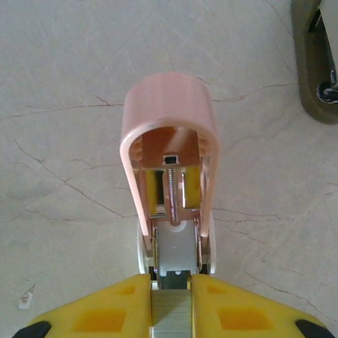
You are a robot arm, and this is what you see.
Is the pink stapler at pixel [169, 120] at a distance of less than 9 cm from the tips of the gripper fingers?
yes
